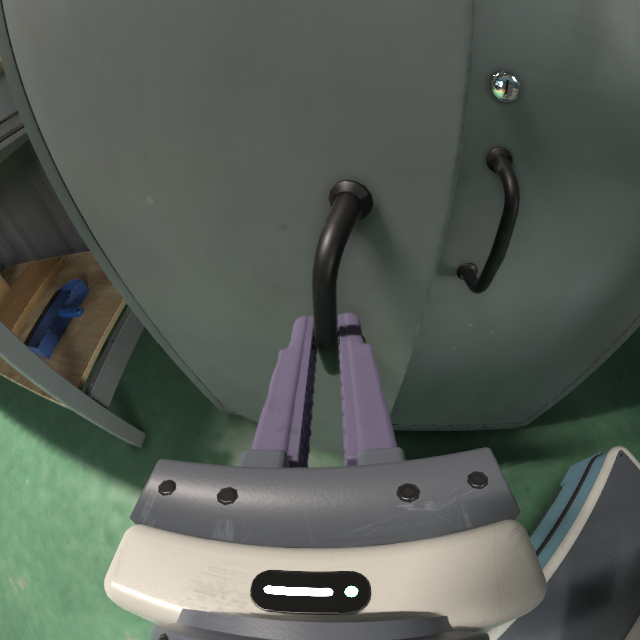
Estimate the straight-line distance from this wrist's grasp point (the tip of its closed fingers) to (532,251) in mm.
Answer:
204

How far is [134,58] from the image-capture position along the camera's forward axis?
91 millimetres

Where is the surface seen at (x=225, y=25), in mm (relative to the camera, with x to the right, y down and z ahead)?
(-39, -121, 74)

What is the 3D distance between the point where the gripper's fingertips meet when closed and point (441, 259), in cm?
14.0

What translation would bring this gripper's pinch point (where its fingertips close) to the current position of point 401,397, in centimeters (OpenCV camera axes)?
(13.3, 12.6, 30.8)

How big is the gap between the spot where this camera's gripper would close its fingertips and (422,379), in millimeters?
303

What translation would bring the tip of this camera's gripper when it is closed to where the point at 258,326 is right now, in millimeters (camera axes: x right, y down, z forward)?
(-59, 1, 90)

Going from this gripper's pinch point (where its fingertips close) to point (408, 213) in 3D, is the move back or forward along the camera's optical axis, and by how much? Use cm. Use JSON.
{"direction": "back", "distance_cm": 4.7}

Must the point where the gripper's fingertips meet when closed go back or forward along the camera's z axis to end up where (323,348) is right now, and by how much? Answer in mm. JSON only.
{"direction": "back", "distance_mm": 23}

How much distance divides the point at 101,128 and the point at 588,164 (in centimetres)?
35.8

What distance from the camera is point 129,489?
0.572 meters

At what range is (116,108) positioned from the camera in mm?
121

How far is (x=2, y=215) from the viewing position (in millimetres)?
748

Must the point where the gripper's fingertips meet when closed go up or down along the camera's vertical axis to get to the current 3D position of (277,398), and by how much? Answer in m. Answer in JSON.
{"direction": "down", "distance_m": 0.022}

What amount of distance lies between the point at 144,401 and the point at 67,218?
760mm

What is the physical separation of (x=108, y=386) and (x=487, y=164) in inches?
30.37

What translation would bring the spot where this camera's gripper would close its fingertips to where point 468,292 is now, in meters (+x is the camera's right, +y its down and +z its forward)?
(0.143, -0.032, 0.100)

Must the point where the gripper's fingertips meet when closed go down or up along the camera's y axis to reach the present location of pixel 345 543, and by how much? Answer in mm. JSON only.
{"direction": "down", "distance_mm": 34}

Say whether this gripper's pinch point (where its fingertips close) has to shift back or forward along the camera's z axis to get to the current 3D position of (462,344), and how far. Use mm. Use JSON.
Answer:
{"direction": "forward", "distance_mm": 169}

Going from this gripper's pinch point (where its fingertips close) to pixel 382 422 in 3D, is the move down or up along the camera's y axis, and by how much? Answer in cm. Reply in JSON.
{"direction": "down", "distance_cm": 2.6}
